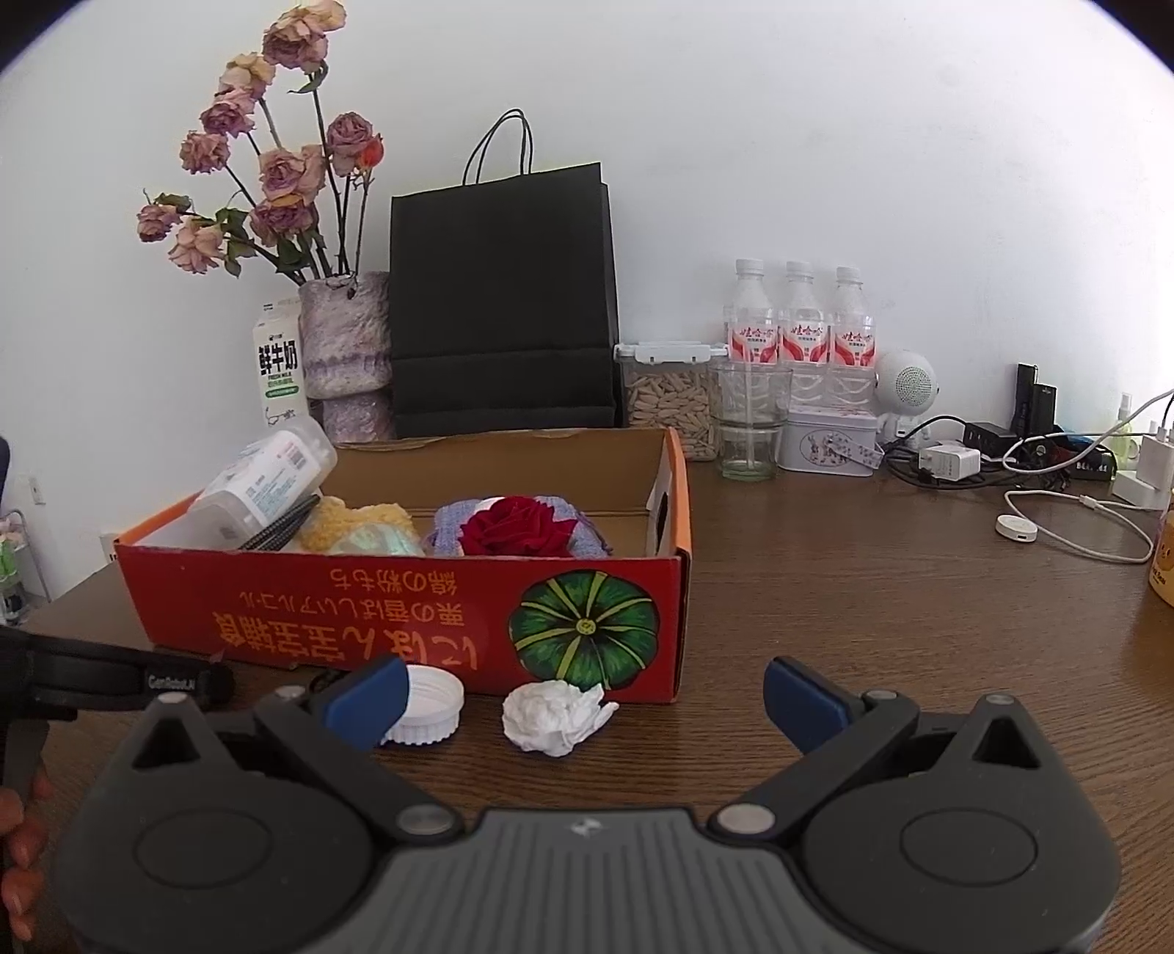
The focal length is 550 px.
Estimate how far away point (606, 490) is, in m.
0.424
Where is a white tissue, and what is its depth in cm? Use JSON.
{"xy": [552, 717], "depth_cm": 19.6}
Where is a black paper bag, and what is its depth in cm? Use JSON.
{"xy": [503, 273], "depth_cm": 52.5}
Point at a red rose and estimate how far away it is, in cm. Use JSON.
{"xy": [519, 525], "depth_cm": 24.9}
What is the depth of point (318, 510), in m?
0.288
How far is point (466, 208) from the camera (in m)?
0.511
